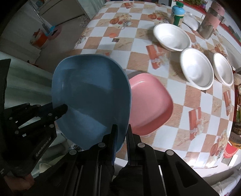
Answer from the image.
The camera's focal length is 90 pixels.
Q1. Compute the depth of the pink plate located at column 149, row 103 in camera coordinates. A rough figure will do.
A1. About 0.24 m from the camera.

Q2. distance from camera to the point at column 151, row 36? A rough figure will do.
A2. Estimated at 0.25 m.

Q3. Let me know the depth of the point at column 46, row 63. A rough figure will do.
A3. I'd say 1.10 m.

Q4. Tell me the distance from the camera to the point at column 196, row 112. A rough figure will do.
A4. Roughly 0.21 m from the viewpoint.

